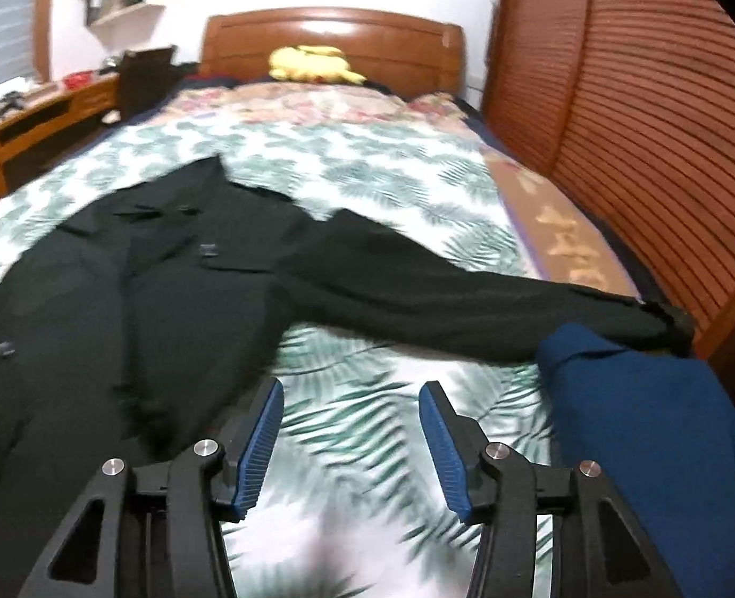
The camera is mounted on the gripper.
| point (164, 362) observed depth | 224 millimeters. |
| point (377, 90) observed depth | 1331 millimeters. |
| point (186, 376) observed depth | 216 millimeters. |
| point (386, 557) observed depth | 147 millimeters. |
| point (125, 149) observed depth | 647 millimeters. |
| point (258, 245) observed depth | 342 millimeters. |
